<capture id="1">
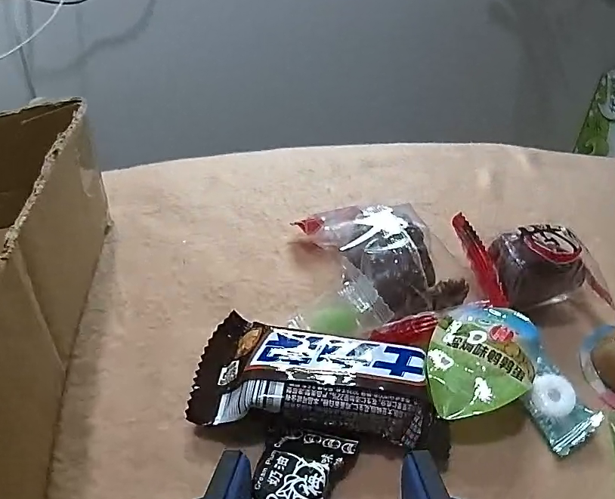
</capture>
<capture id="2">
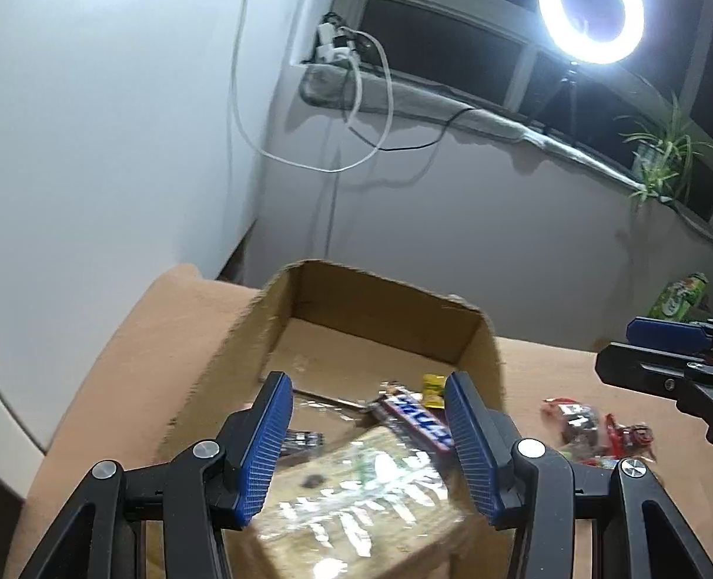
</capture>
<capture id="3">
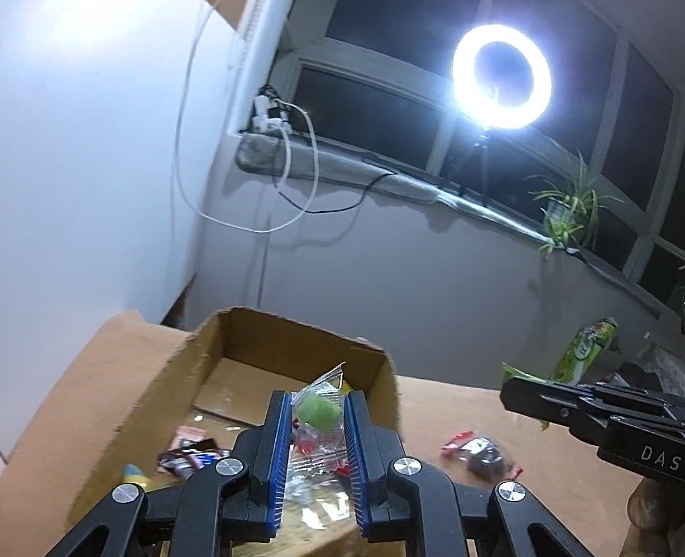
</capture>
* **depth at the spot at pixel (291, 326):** 31 cm
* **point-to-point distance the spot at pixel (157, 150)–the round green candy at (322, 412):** 39 cm
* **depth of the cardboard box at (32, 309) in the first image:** 11 cm
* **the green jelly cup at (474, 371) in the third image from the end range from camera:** 14 cm
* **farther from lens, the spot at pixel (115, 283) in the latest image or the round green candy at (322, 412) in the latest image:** the spot at pixel (115, 283) in the latest image
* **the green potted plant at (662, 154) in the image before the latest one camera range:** 54 cm
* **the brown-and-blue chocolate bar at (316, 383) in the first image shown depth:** 13 cm
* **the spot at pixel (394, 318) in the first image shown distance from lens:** 16 cm
